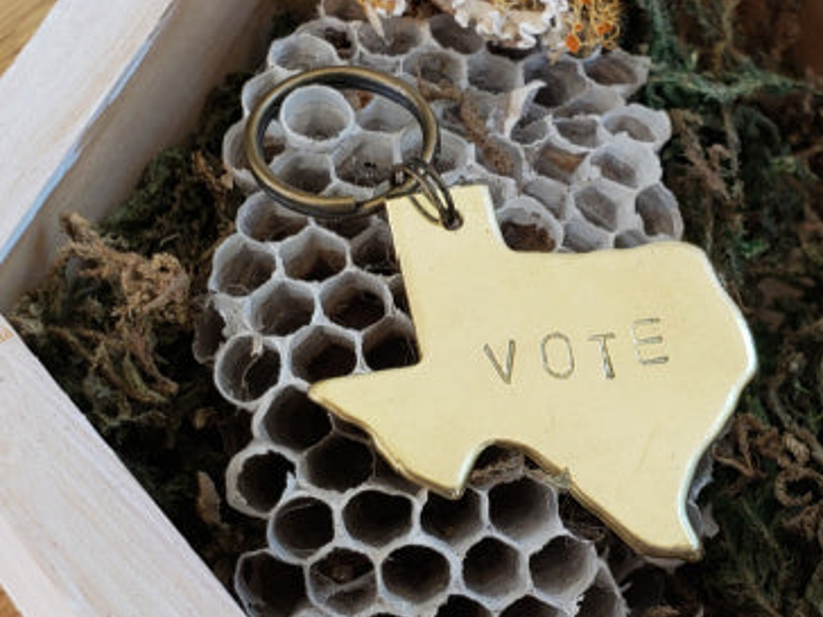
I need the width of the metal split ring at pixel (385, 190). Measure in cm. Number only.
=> 2.9
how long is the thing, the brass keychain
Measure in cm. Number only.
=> 7.5
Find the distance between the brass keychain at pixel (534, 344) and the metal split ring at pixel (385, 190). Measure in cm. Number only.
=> 3.1
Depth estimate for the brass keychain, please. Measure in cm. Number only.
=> 27.5
